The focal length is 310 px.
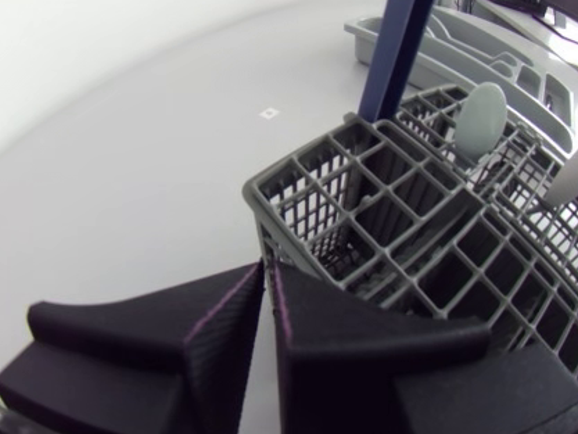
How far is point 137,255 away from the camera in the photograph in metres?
0.229

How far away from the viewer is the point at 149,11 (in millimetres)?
381

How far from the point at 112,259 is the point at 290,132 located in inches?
8.23

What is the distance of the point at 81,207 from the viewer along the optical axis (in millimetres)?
255

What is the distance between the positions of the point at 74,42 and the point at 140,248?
0.340 meters

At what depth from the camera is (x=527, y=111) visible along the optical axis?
1.050ft

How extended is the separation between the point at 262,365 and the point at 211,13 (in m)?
0.555

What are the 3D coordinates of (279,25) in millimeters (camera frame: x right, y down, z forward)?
(-17, -346, 495)

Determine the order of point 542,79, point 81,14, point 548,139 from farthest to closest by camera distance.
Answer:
point 542,79 → point 81,14 → point 548,139

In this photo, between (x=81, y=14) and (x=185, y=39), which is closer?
(x=81, y=14)

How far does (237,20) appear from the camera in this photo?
524 millimetres

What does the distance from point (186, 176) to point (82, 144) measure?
0.160 m

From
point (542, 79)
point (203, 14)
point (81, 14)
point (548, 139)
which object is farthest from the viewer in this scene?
point (203, 14)

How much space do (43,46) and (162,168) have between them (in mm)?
281

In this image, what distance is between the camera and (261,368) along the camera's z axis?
0.184 meters

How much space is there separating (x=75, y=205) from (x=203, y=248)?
0.147 metres

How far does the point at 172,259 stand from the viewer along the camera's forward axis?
0.747 feet

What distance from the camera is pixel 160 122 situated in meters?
0.326

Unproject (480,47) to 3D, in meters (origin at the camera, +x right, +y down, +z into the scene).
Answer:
(0.369, -0.311, 0.454)

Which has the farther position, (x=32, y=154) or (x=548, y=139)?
(x=32, y=154)

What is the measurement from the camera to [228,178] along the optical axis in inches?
10.87

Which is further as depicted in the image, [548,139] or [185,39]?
[185,39]

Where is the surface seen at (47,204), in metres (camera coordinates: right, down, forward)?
(-0.249, -0.006, 0.256)
